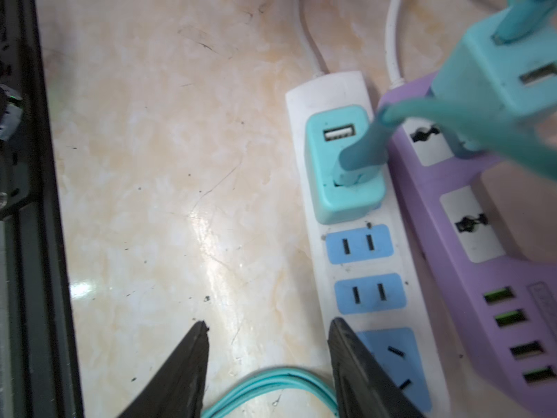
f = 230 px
Q: how should u move the fingers to reach the white power strip at (336, 90) (side, height, depth)
(Unit: cm) No need to be exact.
A: right 5, then up 8, then forward 10
Q: Robot self-check: advance 7 cm in gripper direction; still short of the teal charger plug at (517, 79)?
A: no
Q: Before approaching the teal charger plug at (517, 79), how far must I move horizontally and vertically to be lined up? (Unit: cm) No need to be exact.
A: right 9, then up 9
